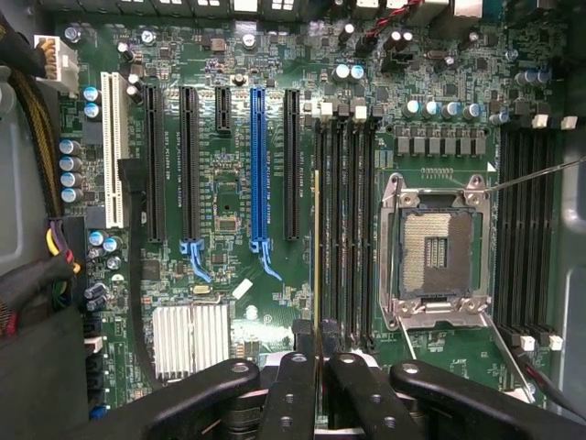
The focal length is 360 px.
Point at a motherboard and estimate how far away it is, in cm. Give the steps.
Position in the image: (322, 156)
Endpoints: (67, 212), (521, 196)
Size in the image = √((521 − 67)² + (212 − 196)²) = 454 px
Actual size ≈ 28.6 cm
Depth = focal length × actual size ÷ size in the image = 360 × 28.6 ÷ 454 = 22.7 cm
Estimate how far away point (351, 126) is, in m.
0.221
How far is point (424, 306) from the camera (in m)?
0.235
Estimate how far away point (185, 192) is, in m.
0.211
